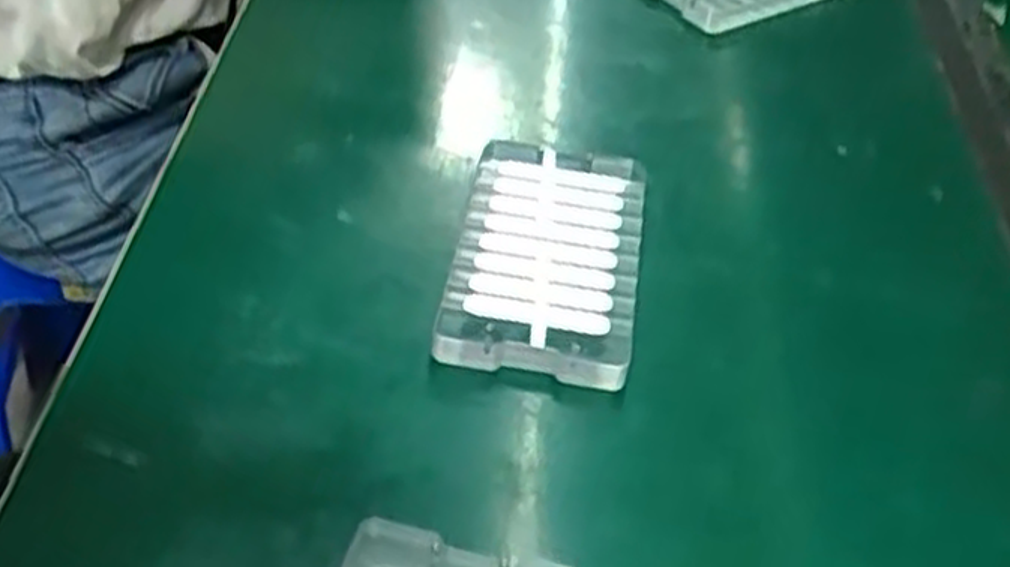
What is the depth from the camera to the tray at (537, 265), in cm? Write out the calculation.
Edge pixels: (566, 152), (529, 373)
Real size across the line of sight: about 8.4 cm
Size in the image = sqrt((566 - 529)^2 + (373 - 152)^2) = 224 px
Focal length: about 1100 px
Distance = focal length * real size / size in the image = 1100 * 8.4 / 224 = 41.2 cm
